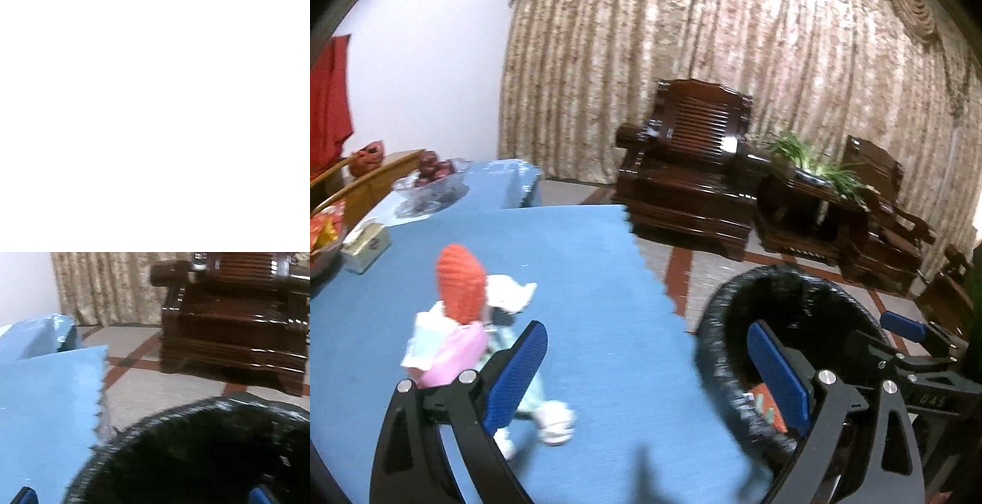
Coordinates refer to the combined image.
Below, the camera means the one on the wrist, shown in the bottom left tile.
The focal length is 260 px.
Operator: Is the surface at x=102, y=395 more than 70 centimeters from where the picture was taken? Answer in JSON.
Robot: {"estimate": false}
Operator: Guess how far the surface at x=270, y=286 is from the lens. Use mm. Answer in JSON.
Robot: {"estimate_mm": 1515}
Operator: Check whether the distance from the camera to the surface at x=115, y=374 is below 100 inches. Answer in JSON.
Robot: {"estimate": true}
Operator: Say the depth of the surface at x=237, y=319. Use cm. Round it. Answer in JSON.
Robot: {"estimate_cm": 120}
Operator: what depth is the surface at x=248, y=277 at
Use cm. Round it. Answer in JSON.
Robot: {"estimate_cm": 157}
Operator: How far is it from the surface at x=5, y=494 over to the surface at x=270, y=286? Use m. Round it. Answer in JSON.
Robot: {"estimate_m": 1.73}
